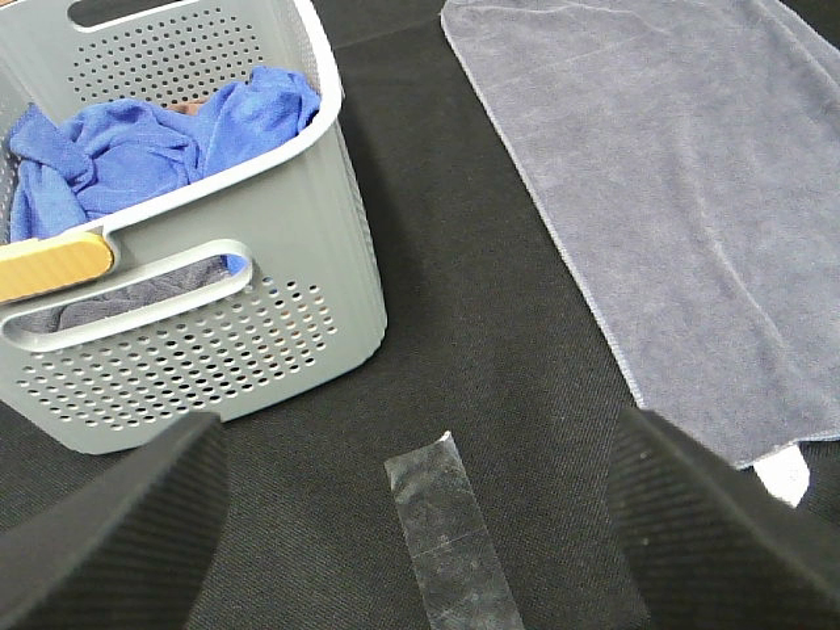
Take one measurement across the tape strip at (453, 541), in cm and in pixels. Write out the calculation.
True span ≈ 4.5 cm
Edges: (411, 558), (487, 529)
Span in pixels = √((487 − 411)² + (558 − 529)²) = 81 px
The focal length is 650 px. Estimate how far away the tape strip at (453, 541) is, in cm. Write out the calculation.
Distance = focal length × true span / span in pixels = 650 × 4.5 / 81 = 36.1 cm
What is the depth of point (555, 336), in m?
0.435
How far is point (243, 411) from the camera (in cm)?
41.8
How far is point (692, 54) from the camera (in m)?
0.615
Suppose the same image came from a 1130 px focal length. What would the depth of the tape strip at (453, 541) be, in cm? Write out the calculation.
Distance = focal length × true span / span in pixels = 1130 × 4.5 / 81 = 62.8 cm
